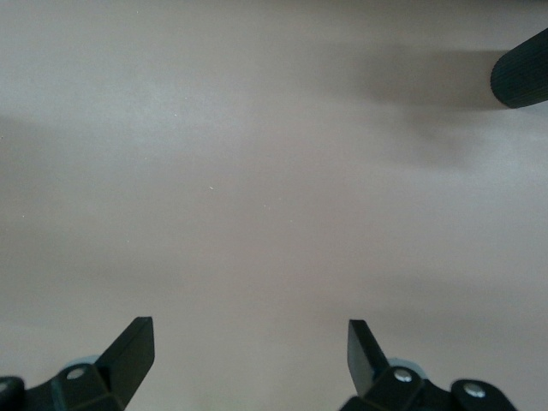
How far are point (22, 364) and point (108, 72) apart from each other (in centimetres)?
59.6

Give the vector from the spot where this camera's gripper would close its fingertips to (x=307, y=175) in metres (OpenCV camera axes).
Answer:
(0.067, -0.114, 0.421)

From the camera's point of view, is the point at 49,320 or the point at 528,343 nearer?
the point at 528,343

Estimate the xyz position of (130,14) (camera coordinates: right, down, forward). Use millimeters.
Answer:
(-257, -338, 579)

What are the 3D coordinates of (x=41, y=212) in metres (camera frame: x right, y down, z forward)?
(-0.446, 0.011, 0.624)

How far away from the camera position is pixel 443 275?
587mm

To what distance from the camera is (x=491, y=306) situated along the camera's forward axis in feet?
1.924

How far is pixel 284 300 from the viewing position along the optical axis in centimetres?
61.0

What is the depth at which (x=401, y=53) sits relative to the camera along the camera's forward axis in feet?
1.824

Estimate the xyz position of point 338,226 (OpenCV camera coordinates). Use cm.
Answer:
(11.1, 3.5, 59.0)

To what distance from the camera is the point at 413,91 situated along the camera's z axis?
0.560 m

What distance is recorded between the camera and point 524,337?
1.929ft

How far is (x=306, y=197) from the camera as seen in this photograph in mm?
589

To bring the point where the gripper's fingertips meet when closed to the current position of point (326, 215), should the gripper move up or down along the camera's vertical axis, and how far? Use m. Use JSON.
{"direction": "up", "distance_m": 0.045}

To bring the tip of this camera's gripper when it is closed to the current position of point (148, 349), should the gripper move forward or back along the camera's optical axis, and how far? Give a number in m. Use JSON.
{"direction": "back", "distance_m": 0.018}

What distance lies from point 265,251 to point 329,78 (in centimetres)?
32.3

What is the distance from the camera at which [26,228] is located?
62.8 centimetres

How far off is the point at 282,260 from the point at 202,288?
6.23 inches

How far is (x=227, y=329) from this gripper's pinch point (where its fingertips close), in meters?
0.496

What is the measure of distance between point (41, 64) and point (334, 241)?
620 millimetres

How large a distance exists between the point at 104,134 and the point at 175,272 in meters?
0.285

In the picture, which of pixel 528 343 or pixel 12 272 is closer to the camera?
pixel 528 343

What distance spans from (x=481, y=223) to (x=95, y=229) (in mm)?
701

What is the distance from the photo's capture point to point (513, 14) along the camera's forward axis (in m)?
0.541
